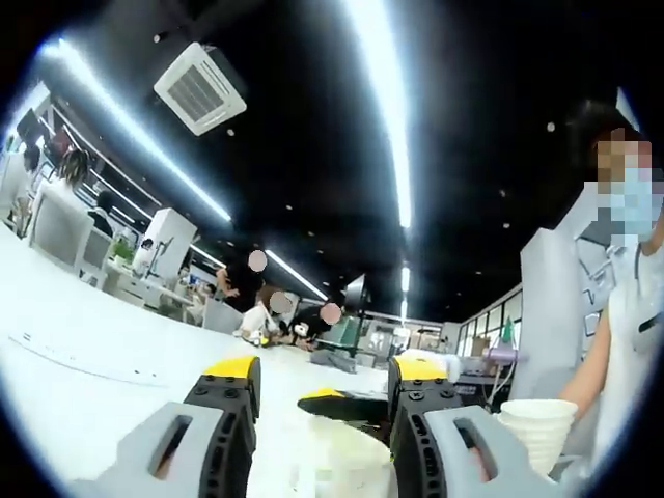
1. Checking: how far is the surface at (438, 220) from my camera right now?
Close to 271.1 centimeters.
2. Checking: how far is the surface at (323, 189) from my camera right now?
Close to 280.6 centimeters.
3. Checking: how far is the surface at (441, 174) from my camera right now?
Close to 203.3 centimeters.
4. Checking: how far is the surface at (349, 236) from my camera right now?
Close to 369.3 centimeters.
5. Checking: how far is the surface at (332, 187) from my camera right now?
Close to 271.7 centimeters.
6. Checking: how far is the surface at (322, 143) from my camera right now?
Close to 210.9 centimeters.
